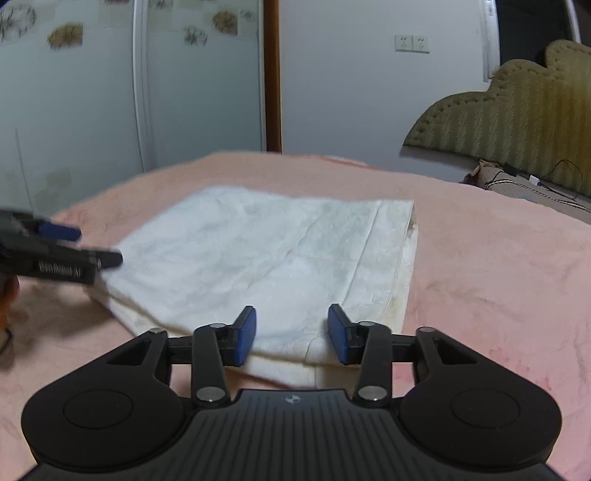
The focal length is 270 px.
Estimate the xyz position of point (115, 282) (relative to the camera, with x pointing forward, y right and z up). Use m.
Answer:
(0.193, -0.155, -0.027)

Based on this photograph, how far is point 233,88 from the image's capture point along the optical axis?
47.63 inches

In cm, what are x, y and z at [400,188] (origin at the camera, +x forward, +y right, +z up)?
(46.5, 18.5, 11.2)

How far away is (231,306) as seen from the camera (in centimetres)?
16.4

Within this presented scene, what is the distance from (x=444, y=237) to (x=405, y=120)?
1109 millimetres

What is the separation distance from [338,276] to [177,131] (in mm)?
1131

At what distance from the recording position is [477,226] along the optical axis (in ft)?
1.12

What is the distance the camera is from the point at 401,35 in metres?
0.96

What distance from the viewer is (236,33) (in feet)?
3.53

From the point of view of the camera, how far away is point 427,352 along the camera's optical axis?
0.238 ft

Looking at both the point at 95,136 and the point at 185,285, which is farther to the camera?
the point at 95,136

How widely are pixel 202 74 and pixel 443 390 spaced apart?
137.7 cm

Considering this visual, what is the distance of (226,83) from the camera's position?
3.809 ft

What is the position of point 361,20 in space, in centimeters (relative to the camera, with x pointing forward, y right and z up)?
(101.5, 32.5, 119.0)

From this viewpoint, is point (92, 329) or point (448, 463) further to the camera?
point (92, 329)

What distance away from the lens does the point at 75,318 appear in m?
0.19

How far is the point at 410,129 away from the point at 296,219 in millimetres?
1193

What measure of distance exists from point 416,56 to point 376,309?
138.0 centimetres

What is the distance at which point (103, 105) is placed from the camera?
691 mm

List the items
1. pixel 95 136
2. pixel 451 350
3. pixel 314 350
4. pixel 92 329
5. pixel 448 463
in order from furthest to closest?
pixel 95 136
pixel 92 329
pixel 314 350
pixel 451 350
pixel 448 463

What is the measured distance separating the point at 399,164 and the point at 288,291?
1.32 meters

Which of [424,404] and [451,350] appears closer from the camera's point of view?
[424,404]

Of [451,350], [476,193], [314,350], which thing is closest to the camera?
[451,350]
